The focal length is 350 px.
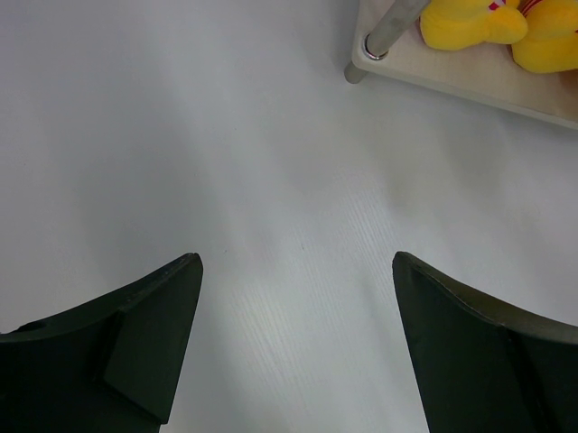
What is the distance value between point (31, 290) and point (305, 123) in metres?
0.337

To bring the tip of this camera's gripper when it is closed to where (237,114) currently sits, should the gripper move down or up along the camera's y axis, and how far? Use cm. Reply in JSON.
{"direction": "up", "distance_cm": 13.5}

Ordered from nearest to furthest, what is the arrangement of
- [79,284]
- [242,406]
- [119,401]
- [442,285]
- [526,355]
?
[526,355] < [119,401] < [442,285] < [79,284] < [242,406]

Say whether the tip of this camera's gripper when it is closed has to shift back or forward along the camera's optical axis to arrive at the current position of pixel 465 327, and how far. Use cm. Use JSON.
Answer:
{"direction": "back", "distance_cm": 6.5}

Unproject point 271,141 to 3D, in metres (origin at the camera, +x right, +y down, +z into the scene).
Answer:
(-0.025, -0.087, 0.403)

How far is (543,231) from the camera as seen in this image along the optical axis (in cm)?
47.3

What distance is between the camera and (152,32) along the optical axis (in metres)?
0.382

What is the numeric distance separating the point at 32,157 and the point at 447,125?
0.476 meters

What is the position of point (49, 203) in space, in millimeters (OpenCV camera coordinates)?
(-248, -14, 353)

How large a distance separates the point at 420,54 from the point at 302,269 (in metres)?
0.267

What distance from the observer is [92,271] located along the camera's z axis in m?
0.359

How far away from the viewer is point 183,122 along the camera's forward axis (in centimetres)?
38.4

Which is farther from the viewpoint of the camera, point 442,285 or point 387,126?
point 387,126

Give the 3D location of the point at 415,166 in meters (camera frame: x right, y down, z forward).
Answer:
(0.152, -0.063, 0.439)

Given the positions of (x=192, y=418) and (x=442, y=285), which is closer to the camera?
(x=442, y=285)

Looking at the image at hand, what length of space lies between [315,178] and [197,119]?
14.7cm

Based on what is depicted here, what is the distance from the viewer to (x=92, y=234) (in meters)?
0.360

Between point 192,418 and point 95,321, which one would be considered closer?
point 95,321

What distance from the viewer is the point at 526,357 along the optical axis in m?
0.062

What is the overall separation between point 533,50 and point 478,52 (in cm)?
5.2

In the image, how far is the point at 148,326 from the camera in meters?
0.098

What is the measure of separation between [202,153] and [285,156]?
9.3cm

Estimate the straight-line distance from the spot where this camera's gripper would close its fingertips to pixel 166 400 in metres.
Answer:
0.068

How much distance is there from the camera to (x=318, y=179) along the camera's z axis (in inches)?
16.23

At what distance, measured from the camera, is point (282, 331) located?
1.294 feet

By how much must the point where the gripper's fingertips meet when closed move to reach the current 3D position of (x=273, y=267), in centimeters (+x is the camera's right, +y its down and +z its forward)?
(-2.4, 3.7, 24.7)

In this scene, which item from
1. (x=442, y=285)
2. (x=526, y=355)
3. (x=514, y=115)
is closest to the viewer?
(x=526, y=355)
